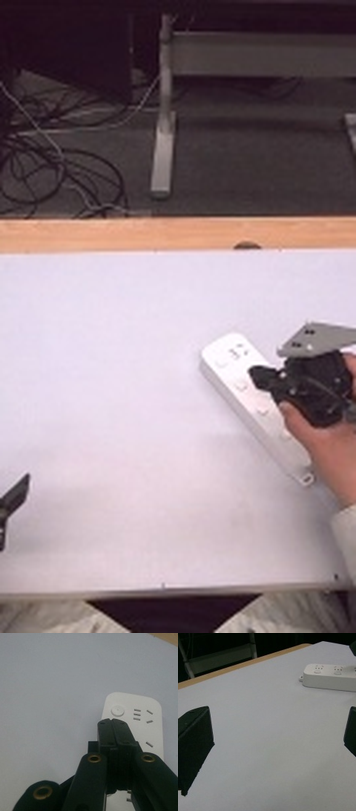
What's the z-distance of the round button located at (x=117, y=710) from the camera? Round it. The round button located at (x=117, y=710) sits about 0.18 m away.
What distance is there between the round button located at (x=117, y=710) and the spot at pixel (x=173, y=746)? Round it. About 0.08 m, straight-line.
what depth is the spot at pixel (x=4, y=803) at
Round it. Somewhere near 0.16 m.
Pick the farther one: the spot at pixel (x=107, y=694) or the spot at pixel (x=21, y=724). The spot at pixel (x=107, y=694) is farther.
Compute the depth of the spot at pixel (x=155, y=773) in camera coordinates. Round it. 0.06 m, roughly.
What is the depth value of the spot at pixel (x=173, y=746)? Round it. It's about 0.19 m away.
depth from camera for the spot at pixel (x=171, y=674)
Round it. The spot at pixel (x=171, y=674) sits about 0.27 m away.
